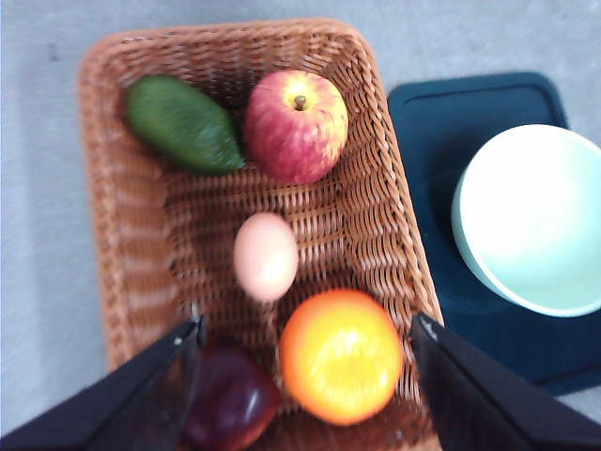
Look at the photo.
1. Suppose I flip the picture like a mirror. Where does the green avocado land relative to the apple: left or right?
Right.
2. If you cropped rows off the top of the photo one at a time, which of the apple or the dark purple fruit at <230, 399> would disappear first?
The apple.
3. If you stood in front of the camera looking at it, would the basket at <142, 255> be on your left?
No.
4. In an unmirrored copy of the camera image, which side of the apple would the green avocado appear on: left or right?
Left.
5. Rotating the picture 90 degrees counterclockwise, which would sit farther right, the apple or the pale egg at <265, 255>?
The pale egg.
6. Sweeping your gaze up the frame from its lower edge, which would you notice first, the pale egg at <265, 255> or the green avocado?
The pale egg.
